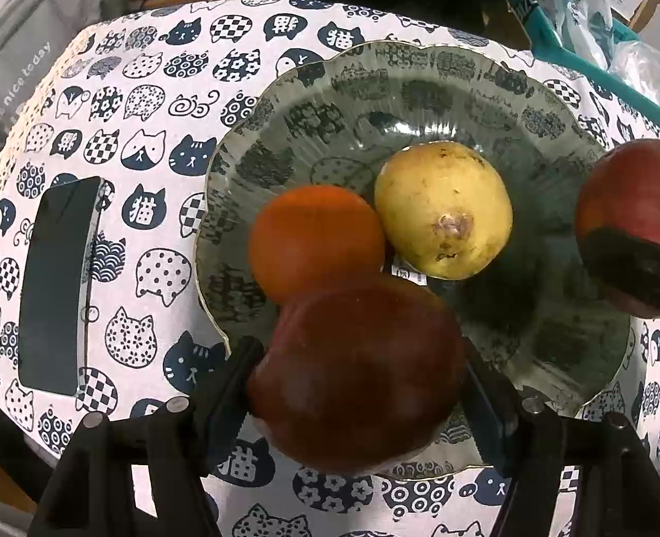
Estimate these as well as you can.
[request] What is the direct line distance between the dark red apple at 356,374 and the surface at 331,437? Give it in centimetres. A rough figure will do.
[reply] 2 centimetres or so.
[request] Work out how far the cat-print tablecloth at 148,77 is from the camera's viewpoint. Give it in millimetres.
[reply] It's about 209 millimetres away.
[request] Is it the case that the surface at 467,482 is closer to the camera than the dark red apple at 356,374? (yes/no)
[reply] No.
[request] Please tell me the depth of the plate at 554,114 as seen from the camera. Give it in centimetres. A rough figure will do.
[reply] That's 15 centimetres.
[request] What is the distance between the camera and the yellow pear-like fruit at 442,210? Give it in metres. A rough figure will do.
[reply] 0.12 metres from the camera.
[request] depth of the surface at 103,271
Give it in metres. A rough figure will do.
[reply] Its depth is about 0.18 metres.
